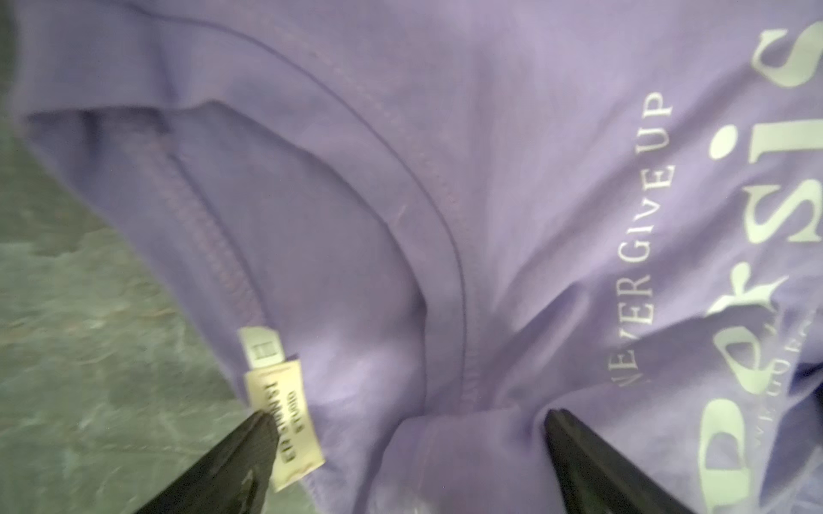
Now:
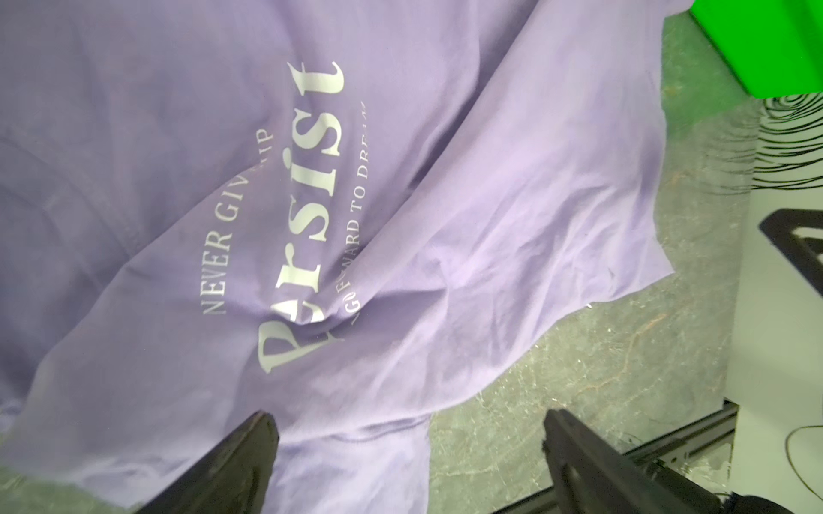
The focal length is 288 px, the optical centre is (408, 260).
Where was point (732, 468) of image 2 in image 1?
out of view
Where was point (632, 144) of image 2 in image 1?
out of view
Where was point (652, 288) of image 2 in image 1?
out of view
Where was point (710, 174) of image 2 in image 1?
out of view
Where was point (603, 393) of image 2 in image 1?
out of view
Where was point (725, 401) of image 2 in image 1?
out of view
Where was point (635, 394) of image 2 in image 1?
out of view
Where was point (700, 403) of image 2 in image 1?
out of view
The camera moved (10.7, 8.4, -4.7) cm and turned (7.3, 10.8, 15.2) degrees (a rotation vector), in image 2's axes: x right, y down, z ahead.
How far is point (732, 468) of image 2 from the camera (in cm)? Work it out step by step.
In image 1: out of view, so can't triangulate
Depth by eye ~ 53.8 cm
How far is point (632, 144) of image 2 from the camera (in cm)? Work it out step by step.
In image 1: out of view, so can't triangulate
Depth by eye ~ 32.0 cm
